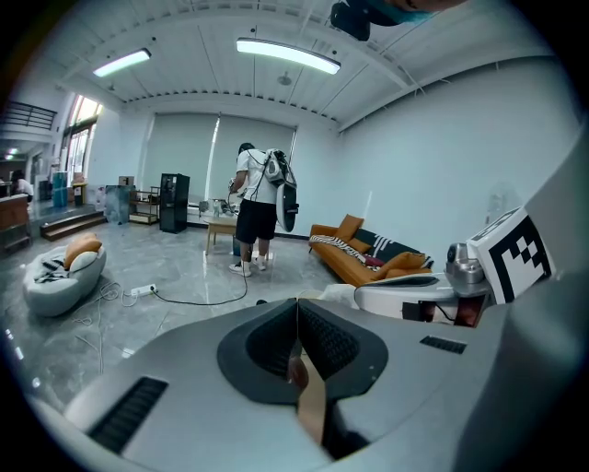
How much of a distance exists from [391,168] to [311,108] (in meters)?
2.211

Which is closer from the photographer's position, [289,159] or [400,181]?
[400,181]

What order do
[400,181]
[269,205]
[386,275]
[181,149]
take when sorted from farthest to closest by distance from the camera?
1. [181,149]
2. [400,181]
3. [269,205]
4. [386,275]

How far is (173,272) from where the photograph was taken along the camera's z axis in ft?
3.849

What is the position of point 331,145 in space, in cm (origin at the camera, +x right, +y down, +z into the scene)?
(86.5, -214.5, 300.4)

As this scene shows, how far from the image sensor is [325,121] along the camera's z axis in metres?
2.701

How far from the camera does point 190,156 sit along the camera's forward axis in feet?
7.967

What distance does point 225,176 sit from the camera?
9.147 ft

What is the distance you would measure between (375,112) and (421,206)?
6.624 ft

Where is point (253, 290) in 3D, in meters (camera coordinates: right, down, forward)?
(-0.410, 0.554, 1.259)

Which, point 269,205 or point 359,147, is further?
point 359,147

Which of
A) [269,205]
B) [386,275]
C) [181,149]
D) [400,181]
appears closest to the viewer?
[386,275]

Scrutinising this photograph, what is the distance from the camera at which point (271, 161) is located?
119.7cm

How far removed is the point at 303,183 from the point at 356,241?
71.94 inches

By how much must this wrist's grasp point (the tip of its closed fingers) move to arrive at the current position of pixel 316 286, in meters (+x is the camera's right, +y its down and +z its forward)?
(0.225, 0.561, 1.446)

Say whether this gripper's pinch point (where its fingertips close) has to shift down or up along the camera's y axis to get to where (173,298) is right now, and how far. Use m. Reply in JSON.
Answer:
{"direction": "down", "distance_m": 0.483}

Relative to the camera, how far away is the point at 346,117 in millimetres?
2504

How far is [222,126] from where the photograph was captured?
2442 mm

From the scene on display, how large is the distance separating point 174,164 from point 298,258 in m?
3.399

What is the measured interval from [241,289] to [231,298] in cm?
14.6

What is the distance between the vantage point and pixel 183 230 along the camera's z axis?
2.411m

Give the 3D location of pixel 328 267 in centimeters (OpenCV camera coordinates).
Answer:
(49.9, 53.6, 211.1)

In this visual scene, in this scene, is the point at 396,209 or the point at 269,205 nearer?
the point at 269,205

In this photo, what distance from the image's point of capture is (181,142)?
2263mm

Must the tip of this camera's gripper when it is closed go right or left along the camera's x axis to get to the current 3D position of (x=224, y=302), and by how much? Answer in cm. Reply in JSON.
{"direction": "left", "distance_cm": 60.7}

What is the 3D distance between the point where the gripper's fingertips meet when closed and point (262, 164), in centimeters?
135.7

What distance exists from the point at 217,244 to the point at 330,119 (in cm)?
363.4
